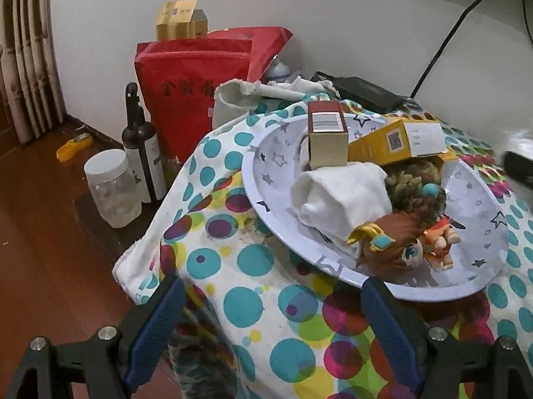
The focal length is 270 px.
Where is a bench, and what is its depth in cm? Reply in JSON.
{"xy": [242, 316], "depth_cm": 14.3}
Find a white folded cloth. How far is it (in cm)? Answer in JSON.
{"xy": [342, 194], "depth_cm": 16.6}
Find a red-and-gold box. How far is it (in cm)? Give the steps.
Location: (327, 135)
Edges: (307, 135), (348, 133)
Apparent size = sqrt((348 - 307)**2 + (135 - 133)**2) = 41 px
Real size ~ 2.9 cm
Depth = focal length * real size / apparent size = 270 * 2.9 / 41 = 19.1 cm
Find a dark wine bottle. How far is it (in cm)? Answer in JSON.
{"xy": [143, 146], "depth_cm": 35.5}
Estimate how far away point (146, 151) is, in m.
0.363
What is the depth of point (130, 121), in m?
0.332
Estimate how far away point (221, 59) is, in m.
0.327
